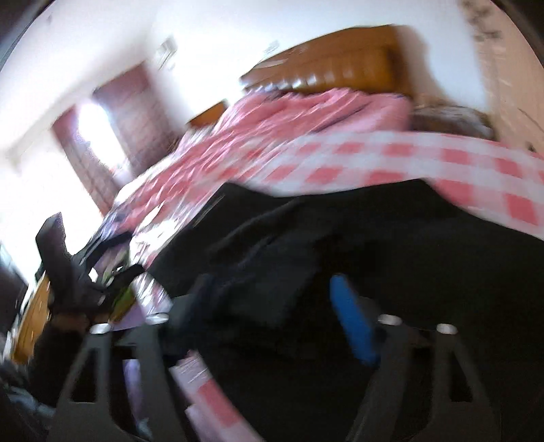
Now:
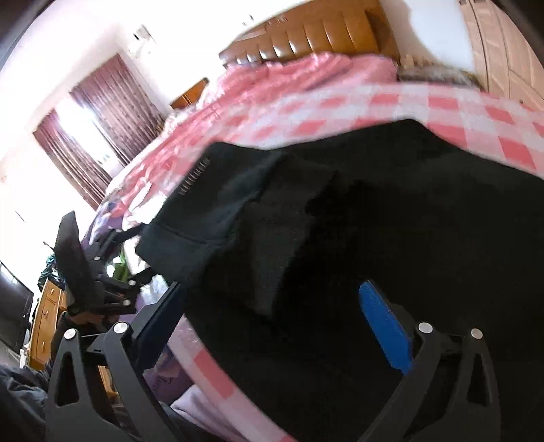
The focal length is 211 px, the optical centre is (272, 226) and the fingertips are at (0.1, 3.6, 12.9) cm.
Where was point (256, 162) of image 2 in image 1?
[267, 208]
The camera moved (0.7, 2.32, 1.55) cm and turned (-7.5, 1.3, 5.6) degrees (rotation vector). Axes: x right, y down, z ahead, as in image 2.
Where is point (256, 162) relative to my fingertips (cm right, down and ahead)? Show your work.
In image 1: (267, 208)
Lens distortion: too large to triangulate
Estimated depth: about 22.4 cm
Right of the camera: about -1.8 cm
Down from the camera: about -7.0 cm
From the fingertips = (right, down, depth) - fingertips = (-1.8, -7.0, 22.4) - (0.1, 3.6, 12.9) = (-1.9, -10.6, 9.5) cm
Between the fingers? no
